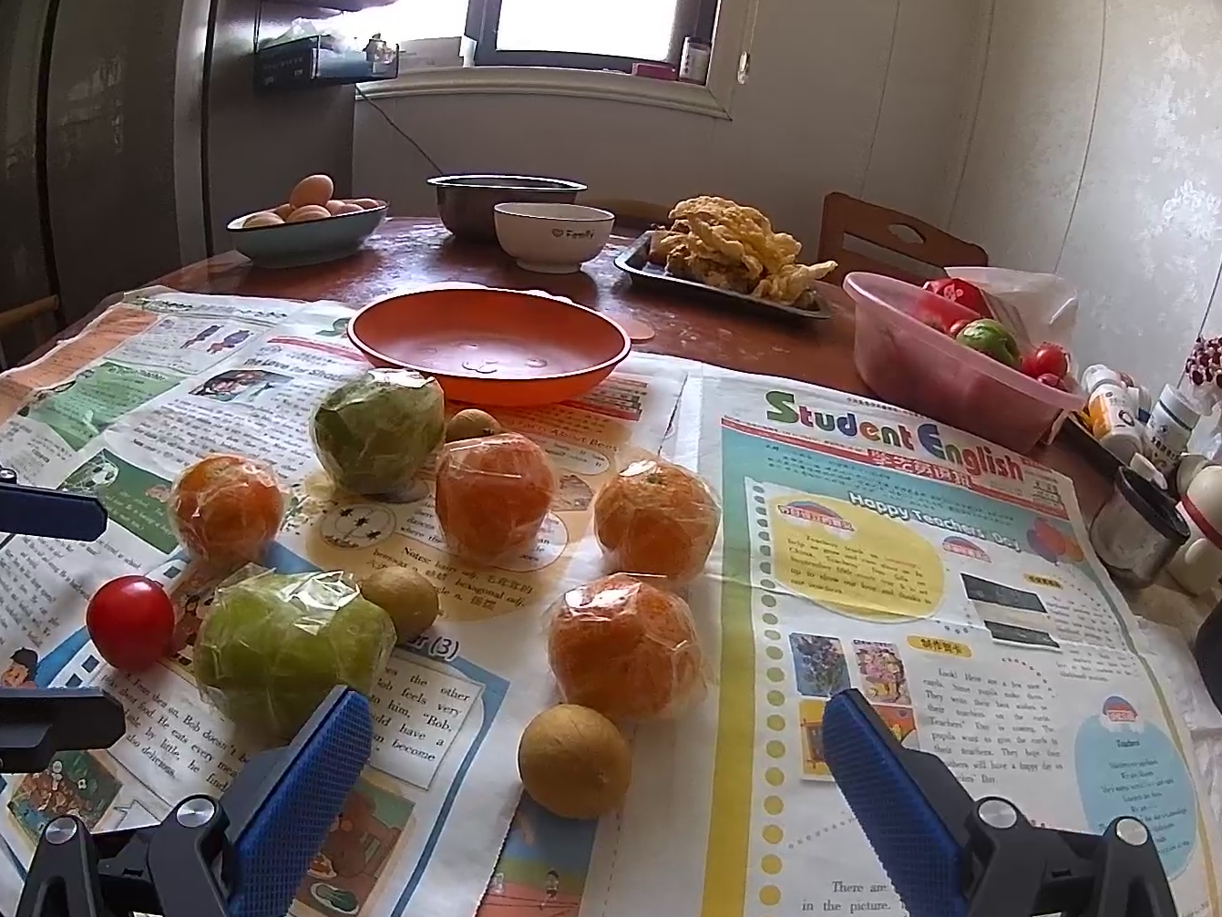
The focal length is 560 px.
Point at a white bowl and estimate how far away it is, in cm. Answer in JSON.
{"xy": [549, 237], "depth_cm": 43.6}
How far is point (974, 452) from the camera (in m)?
0.288
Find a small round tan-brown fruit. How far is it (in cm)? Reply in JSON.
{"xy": [575, 759], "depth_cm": 11.5}
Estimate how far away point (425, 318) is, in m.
0.316
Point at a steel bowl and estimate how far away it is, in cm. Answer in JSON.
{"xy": [468, 200], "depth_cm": 50.9}
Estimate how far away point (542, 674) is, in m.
0.155
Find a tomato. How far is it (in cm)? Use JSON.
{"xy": [129, 615], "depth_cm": 11.9}
